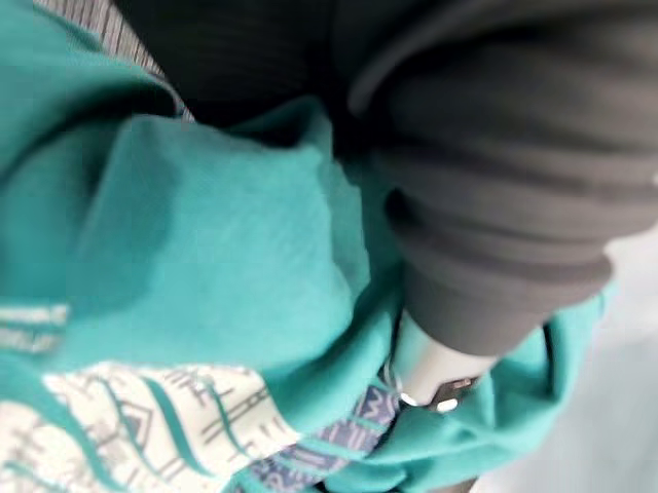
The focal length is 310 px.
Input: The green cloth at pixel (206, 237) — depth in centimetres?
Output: Approx. 6.8 cm
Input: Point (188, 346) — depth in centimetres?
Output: Approx. 7.3 cm
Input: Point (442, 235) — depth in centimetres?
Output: Approx. 7.8 cm
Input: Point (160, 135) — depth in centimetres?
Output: Approx. 6.6 cm
